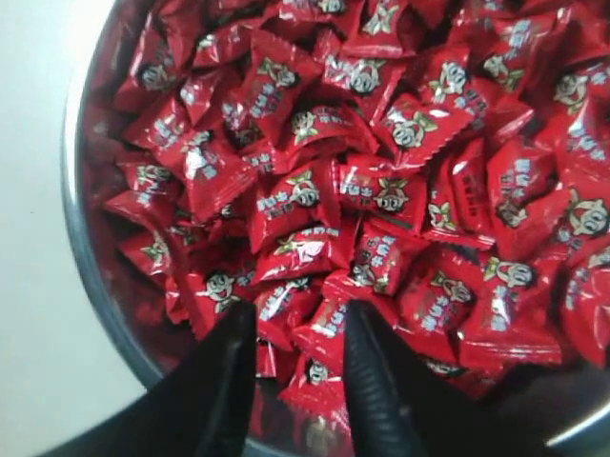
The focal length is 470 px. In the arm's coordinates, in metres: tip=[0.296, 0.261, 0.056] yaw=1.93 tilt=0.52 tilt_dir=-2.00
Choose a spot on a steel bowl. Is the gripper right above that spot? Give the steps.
Steel bowl: pixel (562, 405)
Spot straight below the gripper: (350, 300)
Offset right in the picture ≈ 0.065 m
Offset up in the picture ≈ -0.023 m
Picture right, in the arm's axes = (cos(yaw), sin(yaw)) = (cos(1.93), sin(1.93)) = (-0.352, 0.936)
Picture up, in the arm's axes = (-sin(yaw), cos(yaw)) = (-0.936, -0.352)
Move = offset right * picture right + offset up * picture up = 0.065 * (-0.352, 0.936) + (-0.023) * (-0.936, -0.352) = (-0.001, 0.069) m
Goal = tip + move = (0.296, 0.261) + (-0.001, 0.069) = (0.295, 0.330) m
Length of the move = sqrt((-0.001)^2 + 0.069^2) = 0.069 m
Lined up (within 0.02 m)? 0.069 >= 0.02, so no
